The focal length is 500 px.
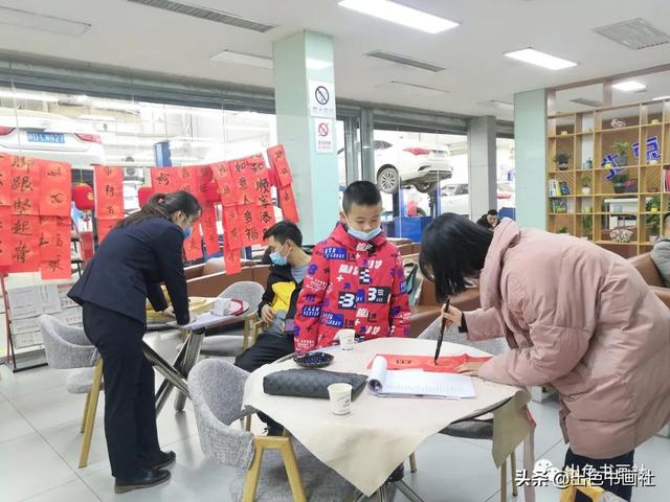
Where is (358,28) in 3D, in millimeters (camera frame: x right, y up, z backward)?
(217, 2049, -4582)

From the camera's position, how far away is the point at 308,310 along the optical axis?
2.28 meters

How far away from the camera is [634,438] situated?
53.5 inches

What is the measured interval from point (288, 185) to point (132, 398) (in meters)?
2.88

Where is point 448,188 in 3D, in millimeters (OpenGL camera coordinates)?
(2265, 1242, -9922)

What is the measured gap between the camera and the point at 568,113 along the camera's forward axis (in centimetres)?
723

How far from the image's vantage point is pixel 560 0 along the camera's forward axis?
4.17 metres

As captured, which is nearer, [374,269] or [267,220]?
[374,269]

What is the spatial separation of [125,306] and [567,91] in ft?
25.7

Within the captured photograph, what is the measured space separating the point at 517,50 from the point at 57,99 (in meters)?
4.97

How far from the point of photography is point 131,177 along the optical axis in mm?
5273

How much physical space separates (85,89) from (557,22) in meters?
4.81

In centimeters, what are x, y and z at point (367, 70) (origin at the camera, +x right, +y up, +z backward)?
(40, 218, -600)

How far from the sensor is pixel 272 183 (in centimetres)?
483

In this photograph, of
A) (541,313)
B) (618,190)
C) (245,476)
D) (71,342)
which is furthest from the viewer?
(618,190)

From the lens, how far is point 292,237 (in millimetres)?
2934

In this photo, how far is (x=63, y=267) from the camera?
415 centimetres

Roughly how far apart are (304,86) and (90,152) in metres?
2.36

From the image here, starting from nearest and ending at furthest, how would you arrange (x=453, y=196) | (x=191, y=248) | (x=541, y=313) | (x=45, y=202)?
(x=541, y=313) → (x=45, y=202) → (x=191, y=248) → (x=453, y=196)

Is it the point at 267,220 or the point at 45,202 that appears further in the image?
the point at 267,220

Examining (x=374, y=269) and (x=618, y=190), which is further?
(x=618, y=190)

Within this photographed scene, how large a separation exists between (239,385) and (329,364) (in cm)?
37

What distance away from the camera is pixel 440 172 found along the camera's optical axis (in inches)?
370
